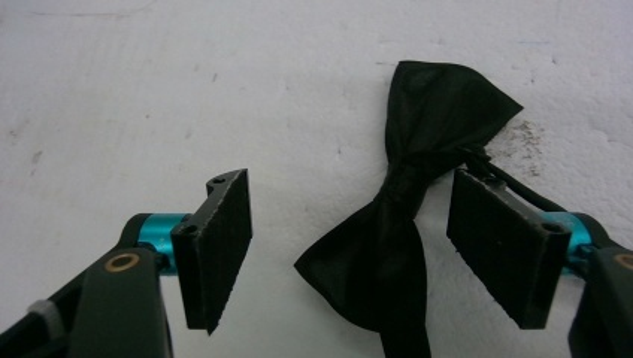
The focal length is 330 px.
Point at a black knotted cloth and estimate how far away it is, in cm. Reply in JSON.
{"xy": [450, 111], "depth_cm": 11.7}
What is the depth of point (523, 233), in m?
0.067
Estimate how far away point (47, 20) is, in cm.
22.6
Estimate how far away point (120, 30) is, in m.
0.199
